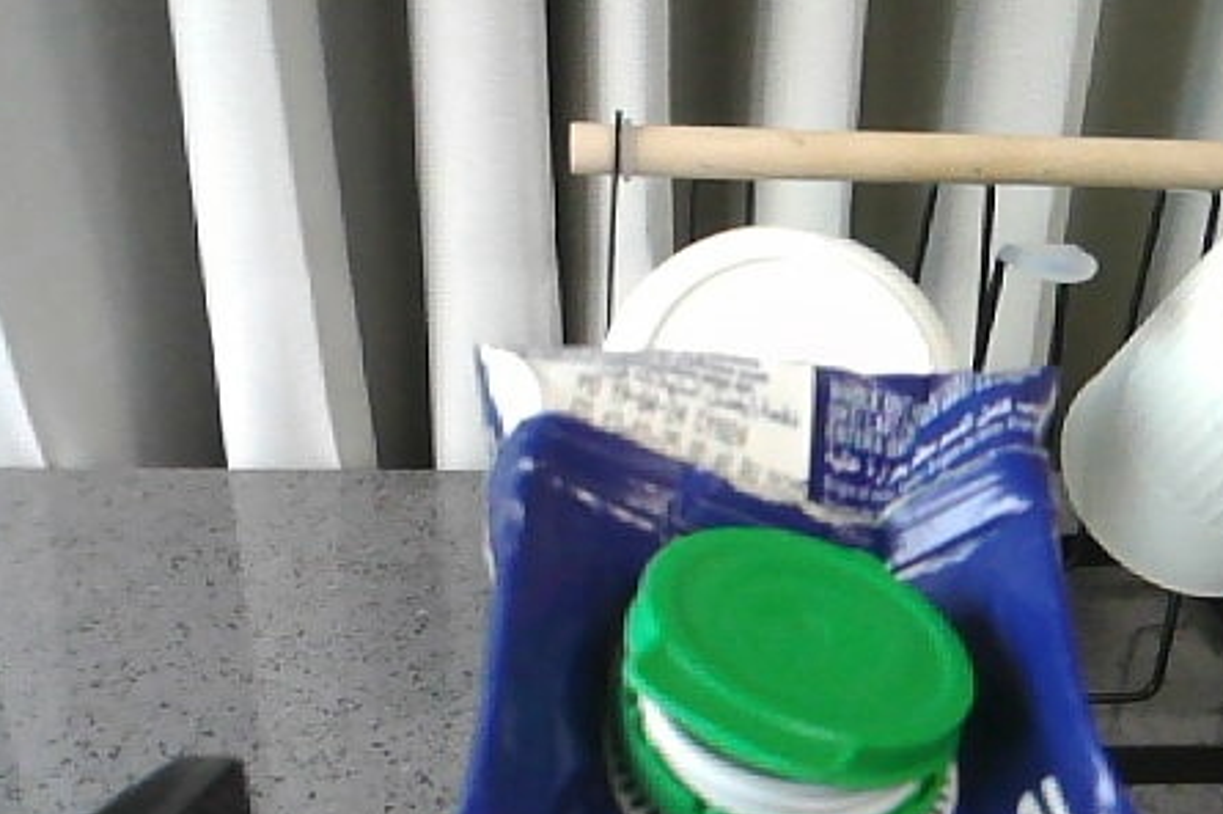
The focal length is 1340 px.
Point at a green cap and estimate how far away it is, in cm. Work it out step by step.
Pixel: (792, 664)
Edges: (632, 602), (966, 713)
Size in the image = √((966 - 632)² + (713 - 602)²) = 352 px
Actual size ≈ 2.9 cm
Depth = focal length × actual size / size in the image = 1340 × 2.9 / 352 = 11.0 cm
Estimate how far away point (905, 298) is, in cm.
30.7
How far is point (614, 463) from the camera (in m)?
0.131
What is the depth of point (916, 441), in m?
0.149
